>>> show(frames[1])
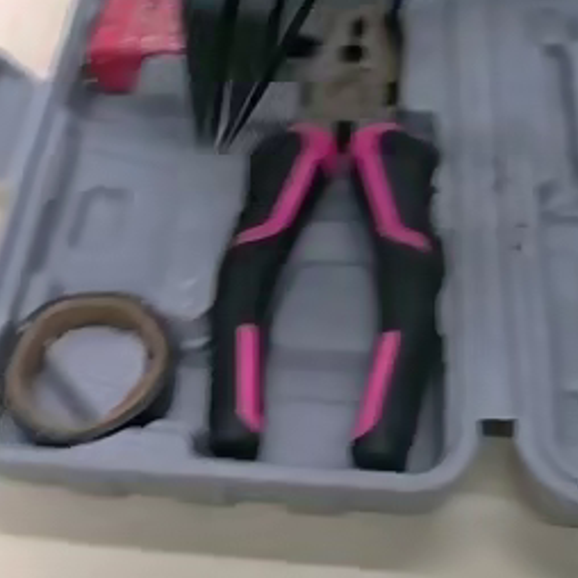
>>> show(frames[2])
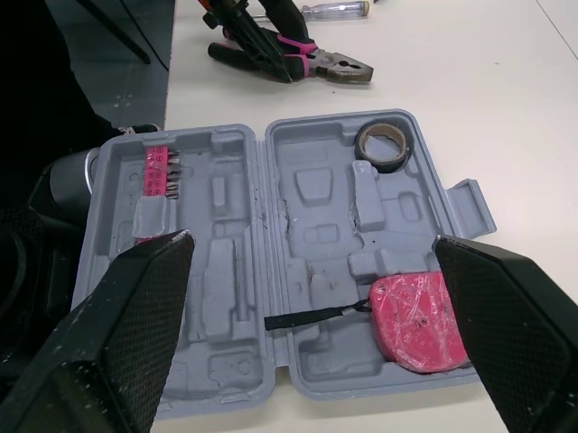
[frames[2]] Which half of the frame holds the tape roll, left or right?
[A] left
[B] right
[B]
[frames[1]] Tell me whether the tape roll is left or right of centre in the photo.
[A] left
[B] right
[A]
